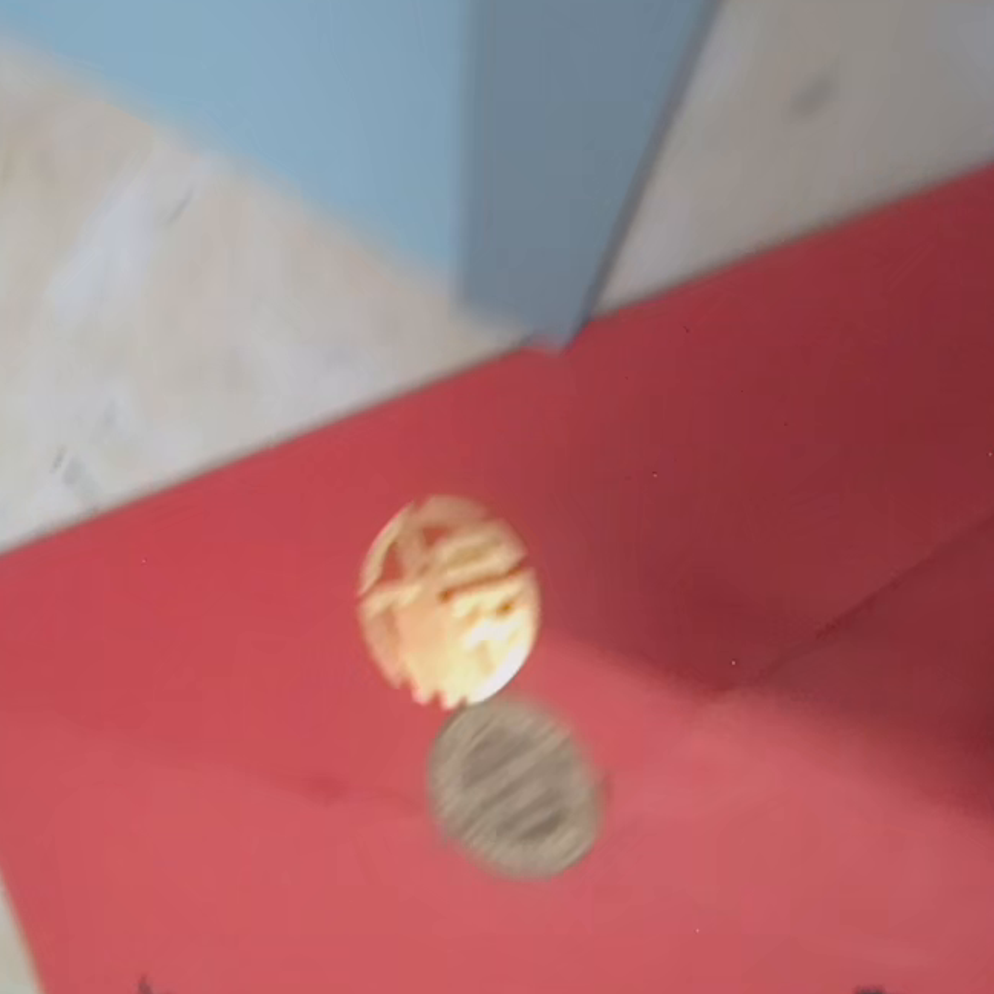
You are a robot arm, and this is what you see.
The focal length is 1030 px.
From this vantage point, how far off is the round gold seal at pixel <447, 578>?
139 mm.
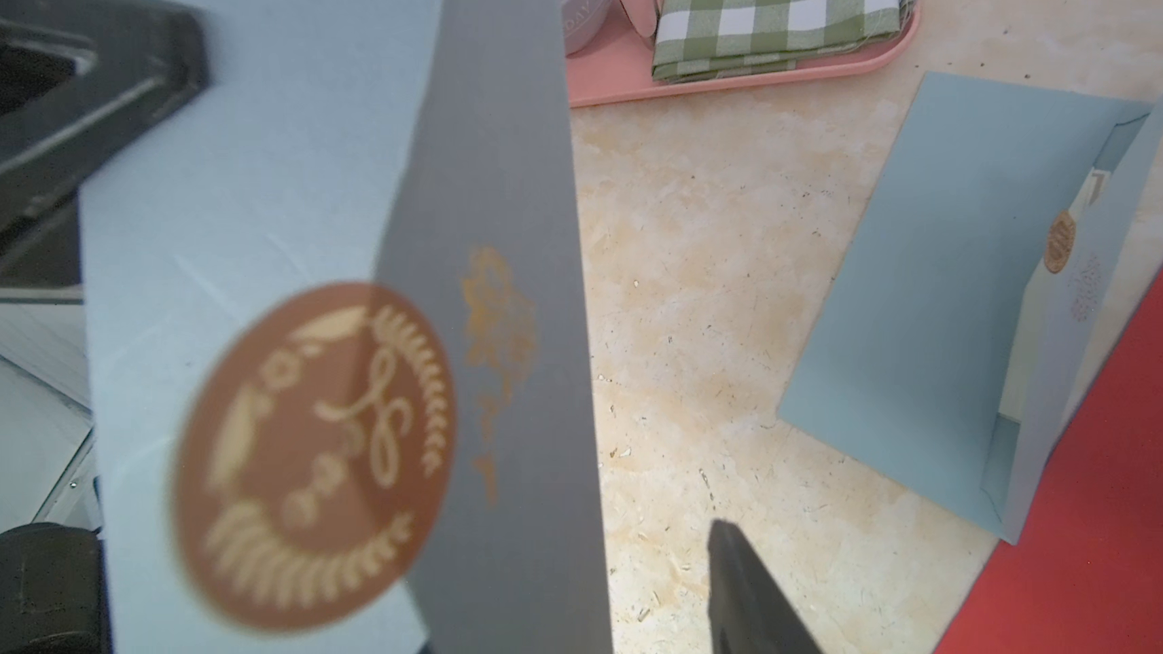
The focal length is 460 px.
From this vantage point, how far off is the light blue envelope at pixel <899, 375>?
237 mm.
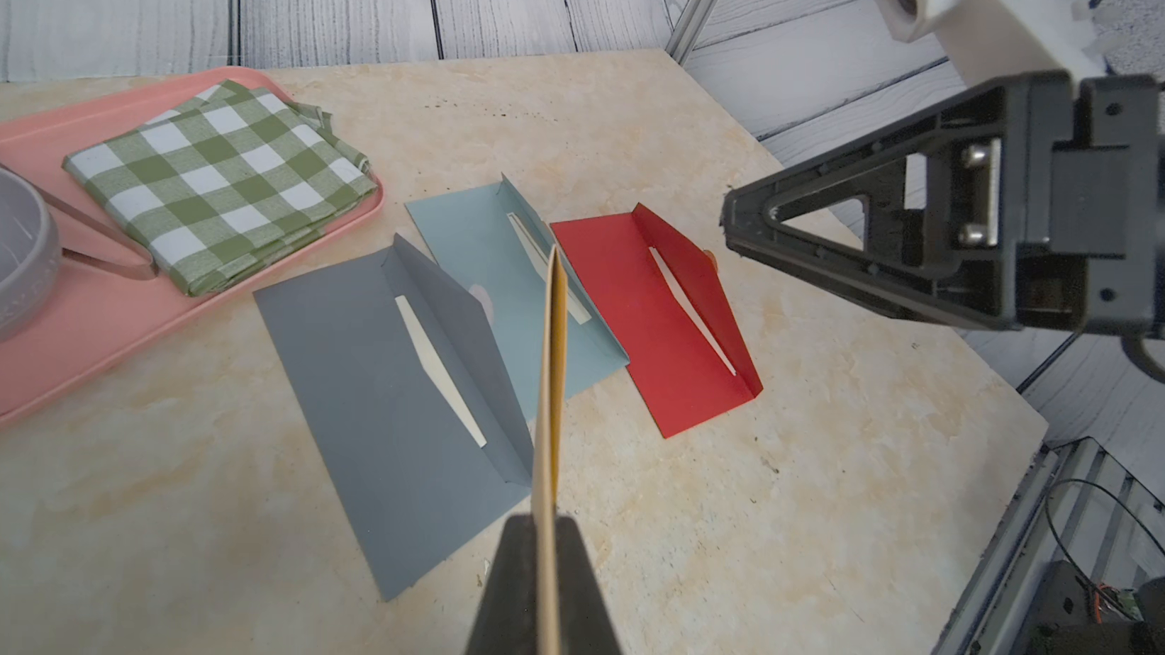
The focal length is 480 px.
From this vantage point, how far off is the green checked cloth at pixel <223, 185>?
372 mm.
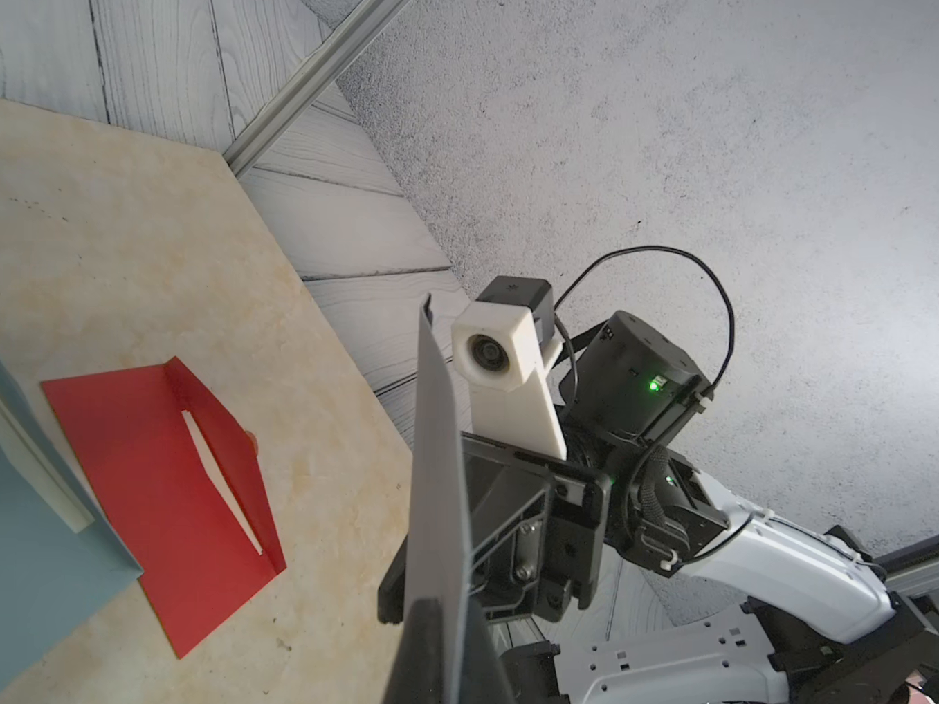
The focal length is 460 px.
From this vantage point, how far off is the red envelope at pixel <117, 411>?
389 mm.
